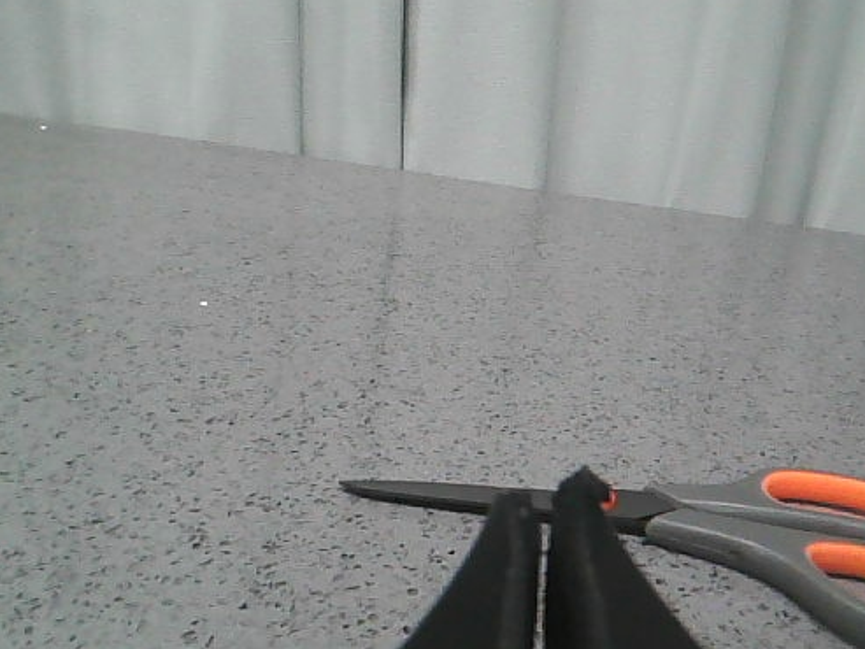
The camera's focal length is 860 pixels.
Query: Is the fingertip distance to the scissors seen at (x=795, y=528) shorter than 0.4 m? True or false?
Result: True.
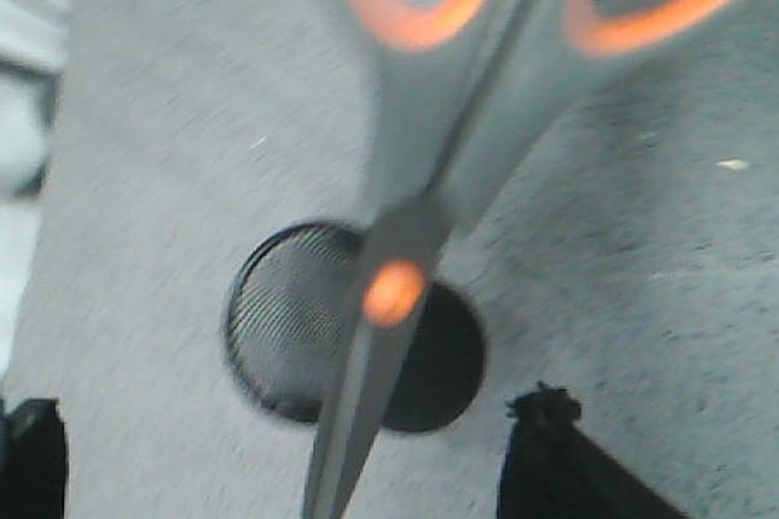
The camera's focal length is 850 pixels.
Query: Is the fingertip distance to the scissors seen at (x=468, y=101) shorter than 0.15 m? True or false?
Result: True.
